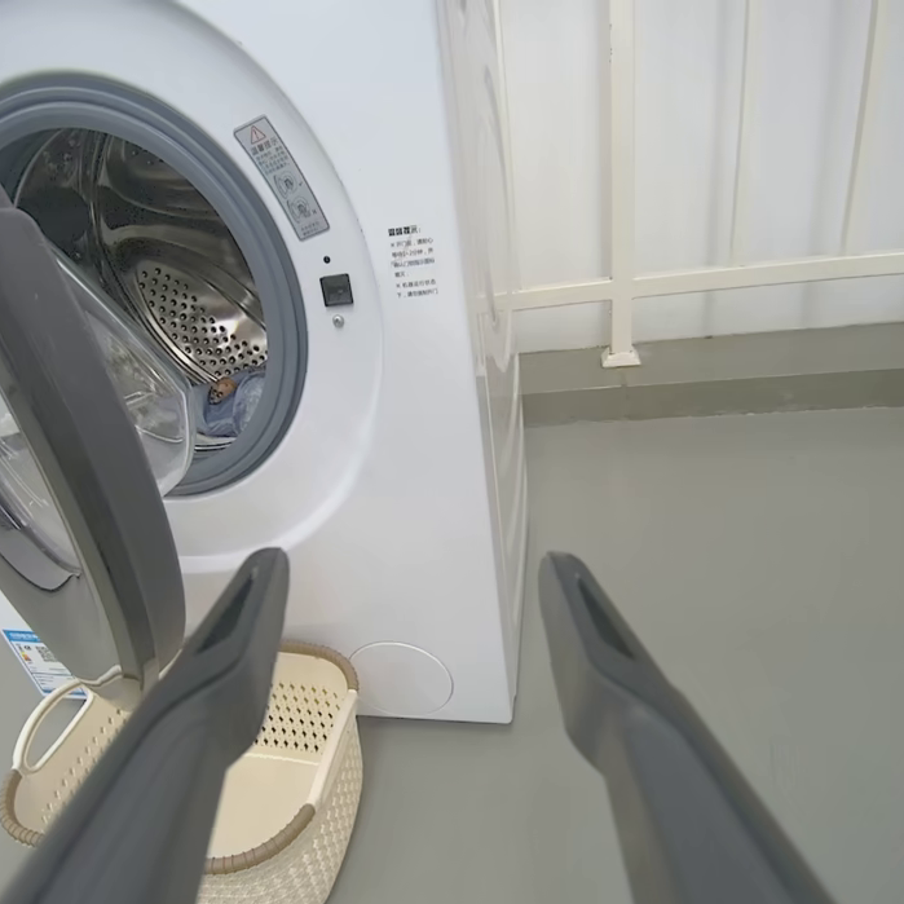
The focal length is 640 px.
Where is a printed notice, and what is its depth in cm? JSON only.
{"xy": [409, 241], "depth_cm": 40.9}
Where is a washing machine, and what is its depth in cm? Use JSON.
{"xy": [127, 208], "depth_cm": 75.9}
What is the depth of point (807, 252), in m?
1.102
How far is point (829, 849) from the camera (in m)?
0.463
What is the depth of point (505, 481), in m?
0.579
